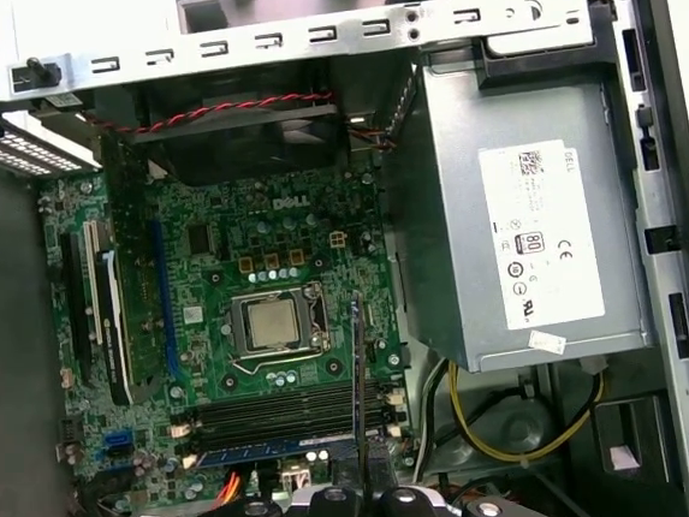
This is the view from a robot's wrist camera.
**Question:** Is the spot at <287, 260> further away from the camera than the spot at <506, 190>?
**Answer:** yes

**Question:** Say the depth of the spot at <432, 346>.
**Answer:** 272 mm

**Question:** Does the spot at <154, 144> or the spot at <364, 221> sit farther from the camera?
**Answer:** the spot at <364, 221>

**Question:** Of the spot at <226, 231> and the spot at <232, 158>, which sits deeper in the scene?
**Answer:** the spot at <226, 231>

